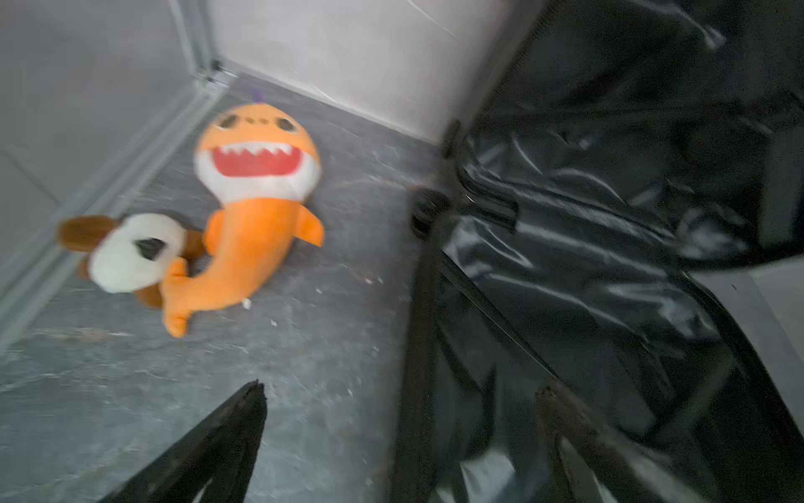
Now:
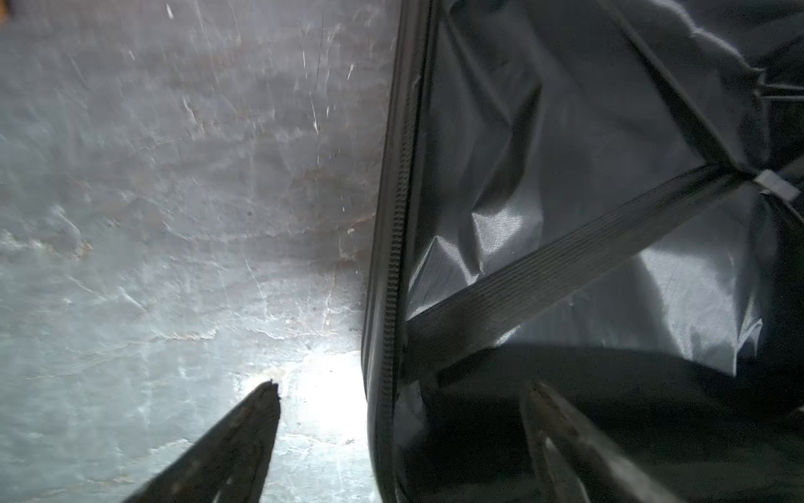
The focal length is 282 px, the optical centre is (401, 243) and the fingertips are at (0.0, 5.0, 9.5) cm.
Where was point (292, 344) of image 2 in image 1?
out of view
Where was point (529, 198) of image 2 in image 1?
[501, 451]
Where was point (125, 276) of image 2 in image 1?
out of view
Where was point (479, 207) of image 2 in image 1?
[465, 458]
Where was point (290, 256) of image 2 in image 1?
out of view
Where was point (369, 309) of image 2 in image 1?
out of view
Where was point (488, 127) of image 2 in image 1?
[465, 394]
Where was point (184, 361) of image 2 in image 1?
out of view
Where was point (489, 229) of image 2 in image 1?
[474, 477]
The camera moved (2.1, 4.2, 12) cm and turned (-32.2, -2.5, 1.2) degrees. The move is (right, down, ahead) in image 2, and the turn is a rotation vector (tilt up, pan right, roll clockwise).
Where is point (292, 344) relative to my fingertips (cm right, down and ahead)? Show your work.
Same point in image 1: out of view, so can't triangulate
Depth by eye ≈ 18.5 cm
Right of the camera ≈ -7.2 cm
Down from the camera ≈ 6.2 cm
From the fingertips = (right, down, depth) - fingertips = (-7.2, 6.2, 18.5) - (0.0, 5.0, 9.5) = (-7.2, 1.2, 9.0) cm
Would closing now pinch that exact spot? no
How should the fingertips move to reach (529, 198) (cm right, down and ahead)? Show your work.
Same point in image 1: (501, 451)
Lens distortion: small, but non-square pixels can throw off triangulation
Depth by eye ≈ 21.2 cm
Right of the camera ≈ 9.6 cm
Down from the camera ≈ -3.2 cm
From the fingertips = (right, down, depth) - fingertips = (9.6, -3.2, 21.2) - (0.0, 5.0, 9.5) = (9.6, -8.2, 11.7) cm
Would closing now pinch that exact spot? no
